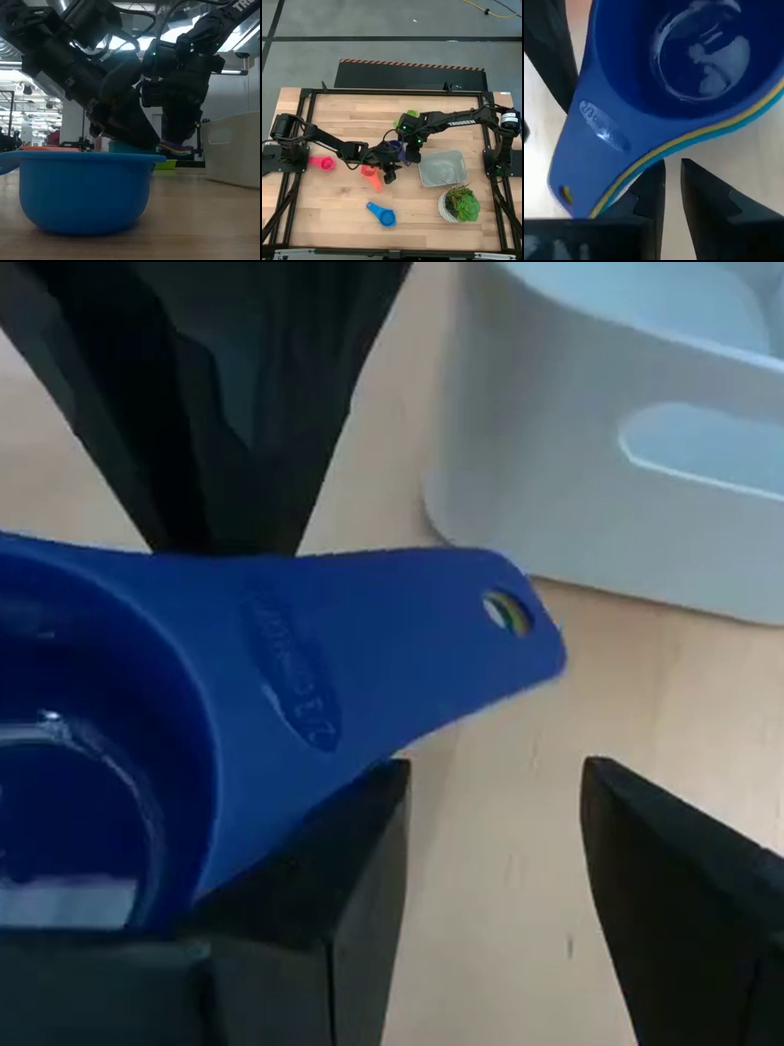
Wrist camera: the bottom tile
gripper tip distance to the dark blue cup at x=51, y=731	7 centimetres
